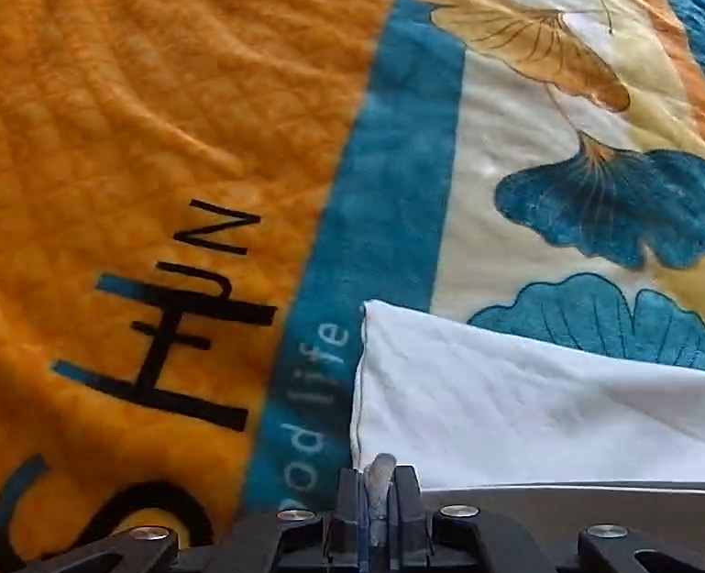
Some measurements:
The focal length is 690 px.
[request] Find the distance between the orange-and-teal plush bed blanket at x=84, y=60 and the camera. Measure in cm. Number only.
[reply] 41.2
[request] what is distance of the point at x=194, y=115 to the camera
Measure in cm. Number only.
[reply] 38.8
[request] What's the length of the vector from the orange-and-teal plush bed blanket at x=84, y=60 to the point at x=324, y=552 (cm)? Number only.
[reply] 40.5
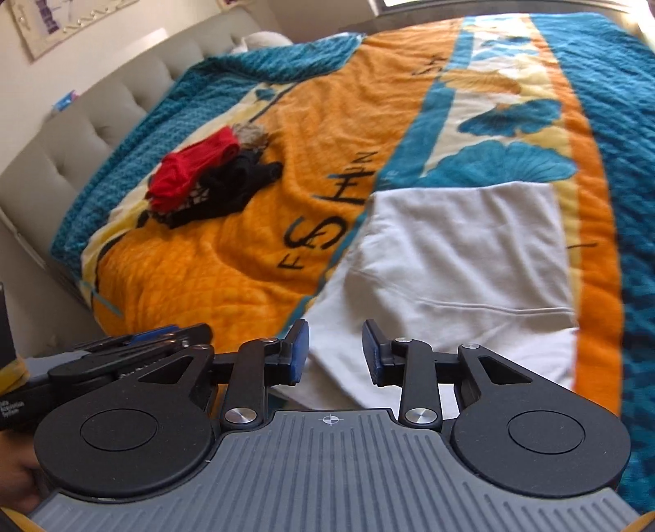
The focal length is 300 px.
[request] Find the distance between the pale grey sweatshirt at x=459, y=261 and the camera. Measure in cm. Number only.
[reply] 26.3
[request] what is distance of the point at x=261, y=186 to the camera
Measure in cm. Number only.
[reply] 52.0
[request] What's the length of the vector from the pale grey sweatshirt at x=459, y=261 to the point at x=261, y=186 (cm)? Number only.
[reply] 37.6
